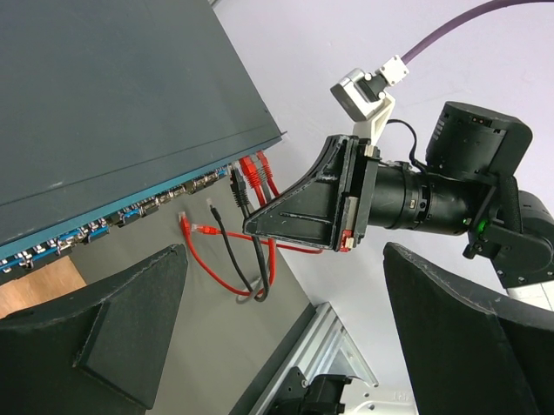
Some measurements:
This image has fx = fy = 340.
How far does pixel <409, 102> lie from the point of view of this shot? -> approx. 62.5 cm
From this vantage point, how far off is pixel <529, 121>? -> approx. 55.1 cm
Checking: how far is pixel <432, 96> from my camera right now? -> approx. 60.6 cm
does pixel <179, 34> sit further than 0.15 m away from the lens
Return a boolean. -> true
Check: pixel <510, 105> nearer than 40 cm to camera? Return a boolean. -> false
